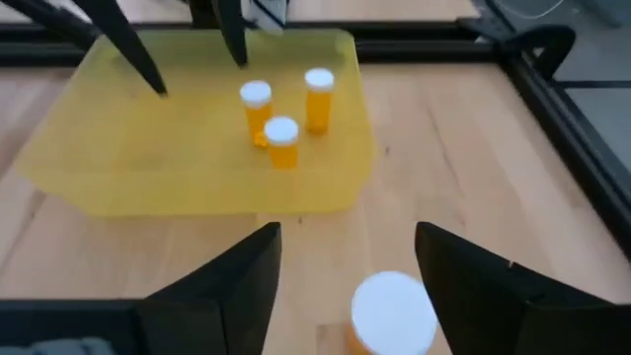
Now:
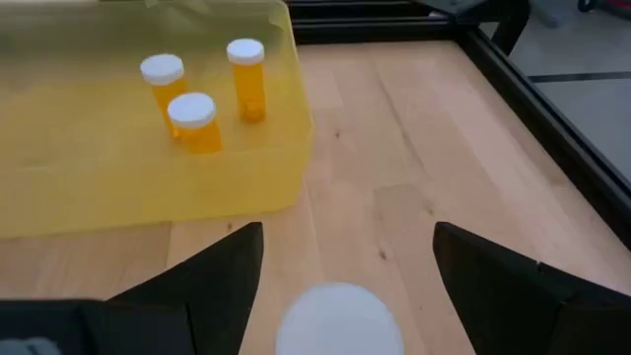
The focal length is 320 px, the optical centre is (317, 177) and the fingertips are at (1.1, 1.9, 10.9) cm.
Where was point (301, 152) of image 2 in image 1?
[365, 172]
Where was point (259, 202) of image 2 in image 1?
[323, 204]
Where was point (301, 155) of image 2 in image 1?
[364, 174]
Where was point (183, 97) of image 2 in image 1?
[273, 121]
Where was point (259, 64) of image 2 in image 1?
[330, 93]
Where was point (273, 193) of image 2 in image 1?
[336, 199]
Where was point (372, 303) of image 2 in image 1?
[416, 290]
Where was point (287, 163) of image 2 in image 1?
[353, 179]
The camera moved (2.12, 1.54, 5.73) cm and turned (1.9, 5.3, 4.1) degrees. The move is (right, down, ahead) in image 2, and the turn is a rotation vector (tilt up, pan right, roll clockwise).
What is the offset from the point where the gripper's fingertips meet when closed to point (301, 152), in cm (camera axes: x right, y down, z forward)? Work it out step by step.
In image 1: (365, 172)
Lens distortion: small
Without the rotation = (365, 172) rotated by (-1.9, -5.3, -4.1) degrees = (335, 180)
Shift in x = 335 − 301 = 34 px
Pixels from centre = 335 − 317 = 18 px
Depth = (focal length × move right − pixels from centre × move ahead) / shift = (320 × 2.12 − 18 × 5.73) / 34 = (678.4 − 103.14) / 34 = 575.26 / 34 = 16.9 cm
Right of the camera = (x − centre x) × depth / focal length = (301 − 317) × 16.9 / 320 = -0.8 cm
Down from the camera = (y − centre y) × depth / focal length = (152 − 177) × 16.9 / 320 = -1.3 cm
From the fingertips = (right, down, depth) − fingertips = (-0.8, -1.3, 16.9) − (1.1, 1.9, 10.9) = (-1.9, -3.2, 6.0) cm
If I closed now, would that point be between the fingertips? no
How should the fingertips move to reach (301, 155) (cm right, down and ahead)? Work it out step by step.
In image 1: (364, 174)
Lens distortion: small
Without the rotation = (364, 174) rotated by (-1.9, -5.3, -4.1) degrees = (334, 182)
Shift in x = 334 − 301 = 33 px
Pixels from centre = 334 − 317 = 17 px
Depth = (focal length × move right − pixels from centre × move ahead) / shift = (320 × 2.12 − 17 × 5.73) / 33 = (678.4 − 97.41) / 33 = 580.99 / 33 = 17.6 cm
Right of the camera = (x − centre x) × depth / focal length = (301 − 317) × 17.6 / 320 = -0.9 cm
Down from the camera = (y − centre y) × depth / focal length = (155 − 177) × 17.6 / 320 = -1.2 cm
From the fingertips = (right, down, depth) − fingertips = (-0.9, -1.2, 17.6) − (1.1, 1.9, 10.9) = (-2.0, -3.1, 6.7) cm
If I closed now, would that point be between the fingertips? no
